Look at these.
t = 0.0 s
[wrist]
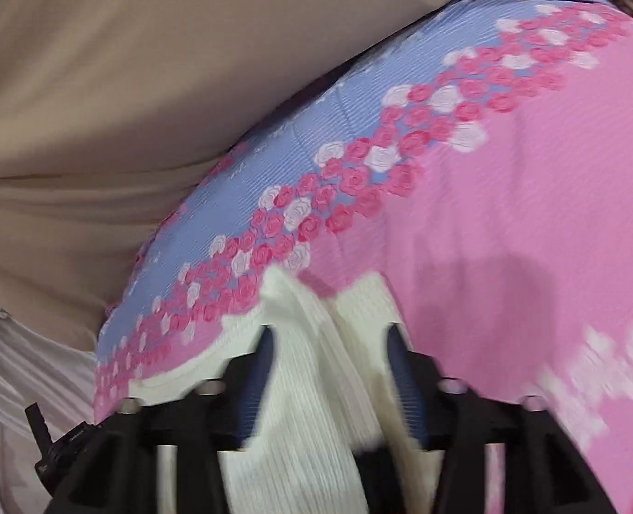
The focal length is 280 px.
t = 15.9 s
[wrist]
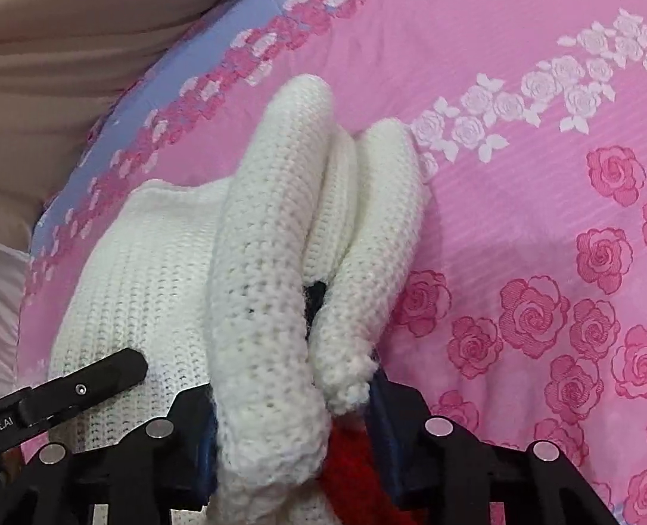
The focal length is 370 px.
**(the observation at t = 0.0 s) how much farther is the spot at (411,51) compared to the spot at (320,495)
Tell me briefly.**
14.8cm.

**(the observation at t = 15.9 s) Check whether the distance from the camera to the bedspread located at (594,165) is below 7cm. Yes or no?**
No.

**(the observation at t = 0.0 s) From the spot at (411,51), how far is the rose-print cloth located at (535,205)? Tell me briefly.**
About 27.5cm apart.

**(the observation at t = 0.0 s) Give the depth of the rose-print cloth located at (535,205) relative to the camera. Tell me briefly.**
Maybe 13.5cm.

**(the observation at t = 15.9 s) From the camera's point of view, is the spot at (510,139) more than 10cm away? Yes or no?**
Yes.

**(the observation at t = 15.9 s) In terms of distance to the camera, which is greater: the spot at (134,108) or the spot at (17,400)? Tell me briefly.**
The spot at (134,108), by depth.

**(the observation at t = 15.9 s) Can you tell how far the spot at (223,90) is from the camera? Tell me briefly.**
Looks like 37.8cm.

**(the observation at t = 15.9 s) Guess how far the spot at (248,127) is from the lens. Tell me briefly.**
Depth: 32.3cm.

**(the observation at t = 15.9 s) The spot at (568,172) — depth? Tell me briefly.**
Depth: 16.5cm.

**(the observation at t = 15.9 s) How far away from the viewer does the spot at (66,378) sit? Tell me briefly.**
Looks like 11.9cm.

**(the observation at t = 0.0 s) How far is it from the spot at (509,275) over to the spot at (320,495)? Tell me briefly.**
~17.7cm

